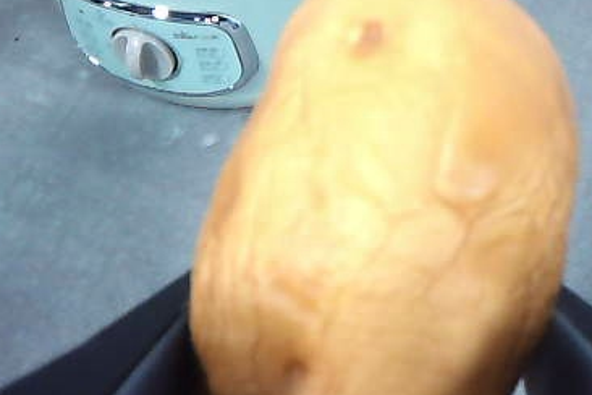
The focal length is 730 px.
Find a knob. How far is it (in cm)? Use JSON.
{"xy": [148, 59], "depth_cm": 43.3}
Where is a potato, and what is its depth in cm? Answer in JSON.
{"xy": [382, 250], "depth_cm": 8.3}
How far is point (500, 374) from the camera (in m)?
0.094
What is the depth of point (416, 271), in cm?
8.5
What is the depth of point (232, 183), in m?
0.093
